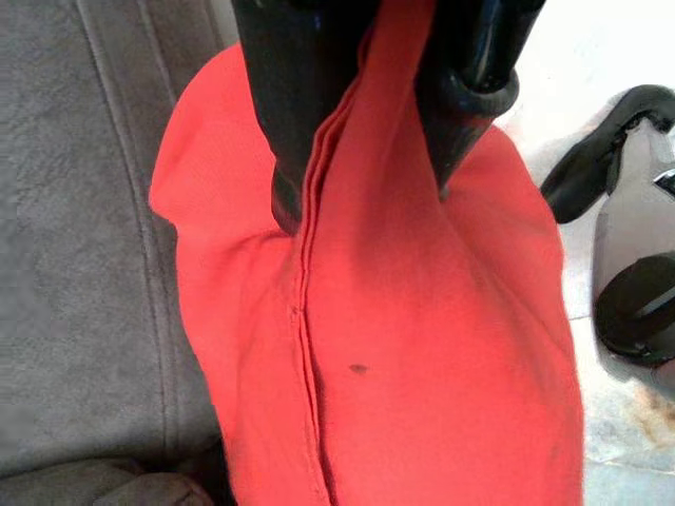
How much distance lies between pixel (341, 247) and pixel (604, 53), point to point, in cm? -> 61.3 centimeters
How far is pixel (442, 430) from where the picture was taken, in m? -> 0.069 meters
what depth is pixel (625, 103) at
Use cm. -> 53.6 centimeters
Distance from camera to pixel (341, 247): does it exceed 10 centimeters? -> nope
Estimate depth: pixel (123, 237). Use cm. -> 19.3 centimeters
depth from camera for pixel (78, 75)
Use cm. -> 17.9 centimeters
